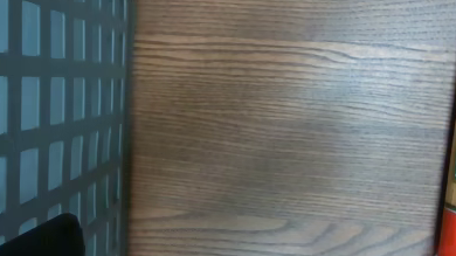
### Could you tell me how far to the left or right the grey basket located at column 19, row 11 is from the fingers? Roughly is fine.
0.13 metres left

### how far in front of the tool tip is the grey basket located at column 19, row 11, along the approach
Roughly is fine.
0.12 metres

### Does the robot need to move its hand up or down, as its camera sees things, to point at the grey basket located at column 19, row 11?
Up

